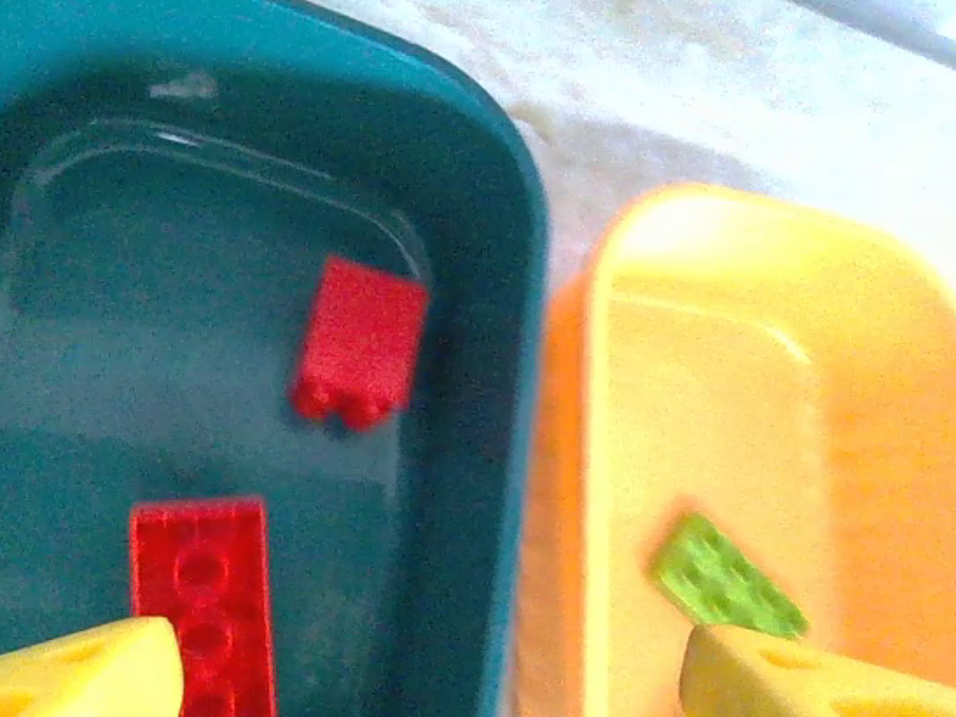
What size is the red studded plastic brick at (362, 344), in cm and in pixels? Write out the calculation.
True size ≈ 4.7 cm
Edges: (344, 419), (380, 272)
Apparent size = √((380 − 344)² + (419 − 272)²) = 151 px
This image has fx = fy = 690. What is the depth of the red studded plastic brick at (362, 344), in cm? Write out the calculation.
Depth = focal length × true size ÷ apparent size = 690 × 4.7 ÷ 151 = 21.5 cm
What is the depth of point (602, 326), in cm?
19.4
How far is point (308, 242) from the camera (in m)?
0.235
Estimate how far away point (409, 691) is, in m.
0.197
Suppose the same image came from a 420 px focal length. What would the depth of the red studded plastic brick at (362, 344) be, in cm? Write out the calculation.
Depth = focal length × true size ÷ apparent size = 420 × 4.7 ÷ 151 = 13.1 cm
